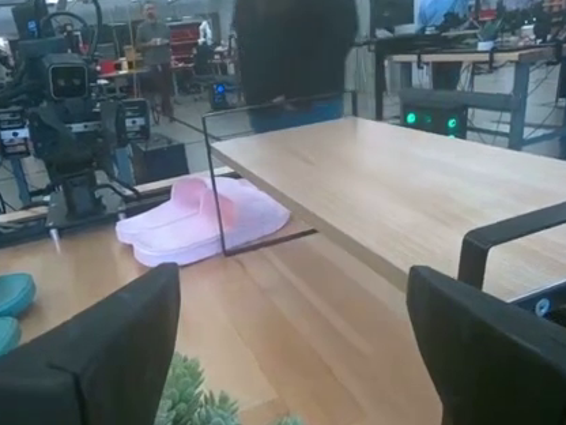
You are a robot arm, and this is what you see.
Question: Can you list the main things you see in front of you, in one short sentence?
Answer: I see pink slides, part of a teal pair of footwear, a green succulent, a wooden shelf with a black metal frame, and a robot arm with a camera.

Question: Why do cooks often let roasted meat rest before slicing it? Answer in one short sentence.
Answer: Resting helps the meat hold on to its juices when it's cut.

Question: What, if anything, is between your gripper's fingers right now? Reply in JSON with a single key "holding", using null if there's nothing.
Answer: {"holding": null}

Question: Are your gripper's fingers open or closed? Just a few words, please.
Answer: They're open.

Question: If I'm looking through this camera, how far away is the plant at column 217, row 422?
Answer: approx. 0.165 m

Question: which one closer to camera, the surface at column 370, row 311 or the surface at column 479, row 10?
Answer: the surface at column 370, row 311

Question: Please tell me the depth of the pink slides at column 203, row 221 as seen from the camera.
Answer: approx. 0.627 m

